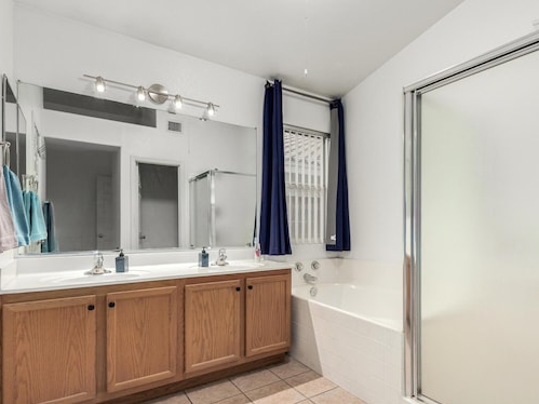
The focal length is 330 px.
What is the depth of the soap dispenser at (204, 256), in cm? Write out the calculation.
Edge pixels: (204, 246), (204, 267)
Physical size ≈ 16.4 cm
Size in the image = 267 - 246 = 21 px
Distance = focal length × physical size / size in the image = 330 × 16.4 / 21 = 257.7 cm
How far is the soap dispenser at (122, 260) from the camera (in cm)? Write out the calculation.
Edge pixels: (120, 248), (120, 273)
Physical size ≈ 16.9 cm
Size in the image = 273 - 248 = 25 px
Distance = focal length × physical size / size in the image = 330 × 16.9 / 25 = 223.1 cm
